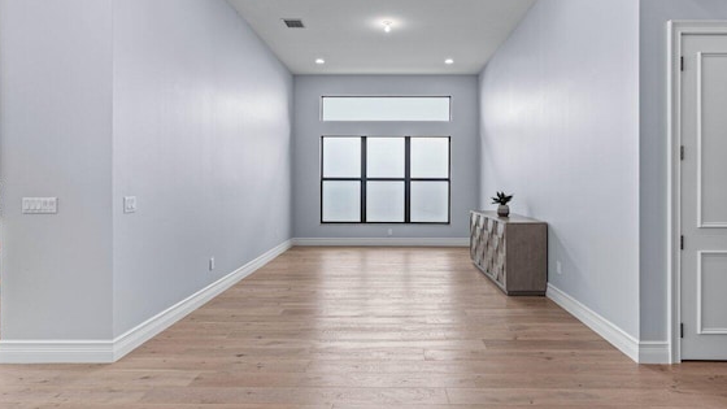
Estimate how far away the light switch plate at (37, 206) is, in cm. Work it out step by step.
Edges: (21, 205), (58, 205)
Actual size ~ 24.2 cm
Apparent size = 58 - 21 = 37 px
Focal length ~ 480 px
Depth = focal length * actual size / apparent size = 480 * 24.2 / 37 = 313.9 cm
